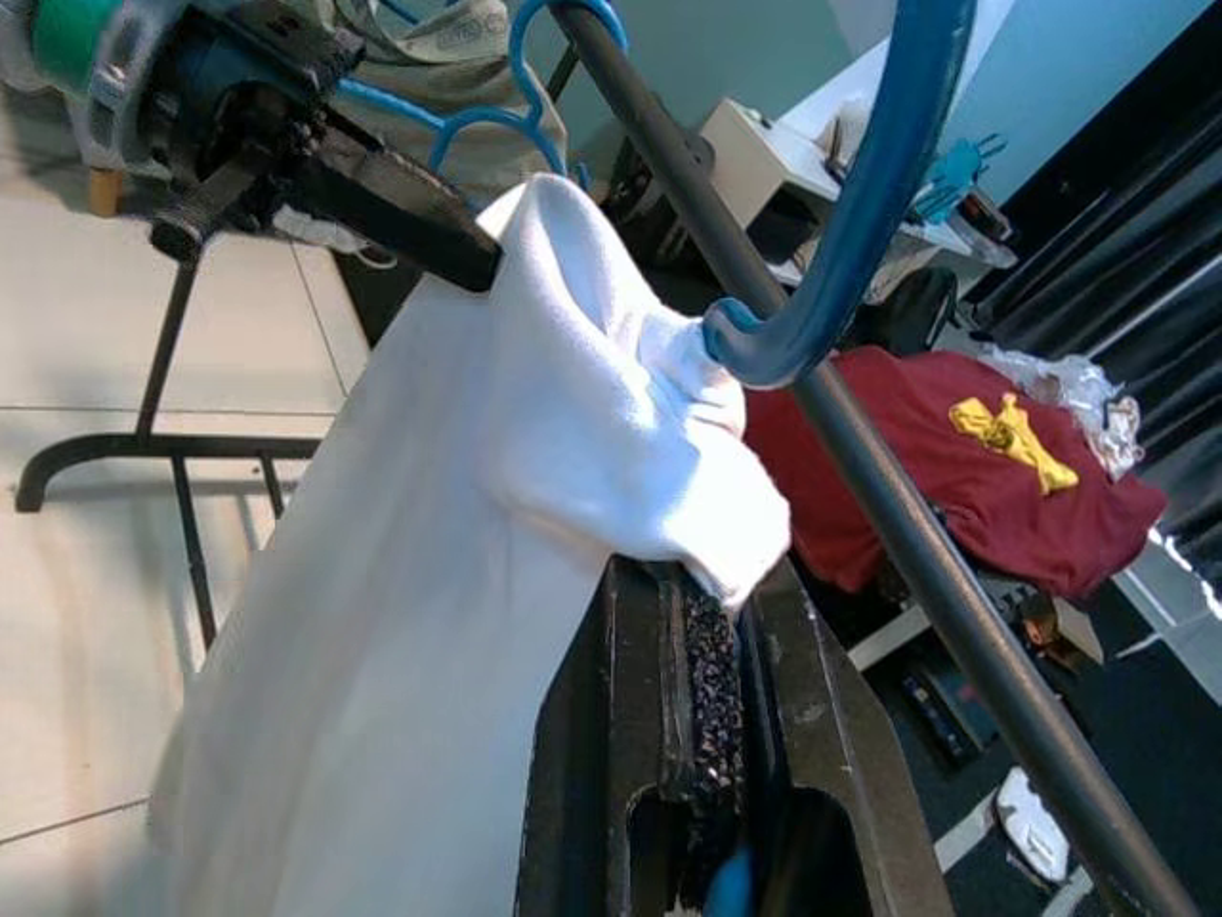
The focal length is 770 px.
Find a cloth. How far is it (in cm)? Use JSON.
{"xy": [1007, 434], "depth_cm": 142.6}
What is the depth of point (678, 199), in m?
0.325
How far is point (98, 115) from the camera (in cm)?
23.4
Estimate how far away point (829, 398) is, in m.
0.264
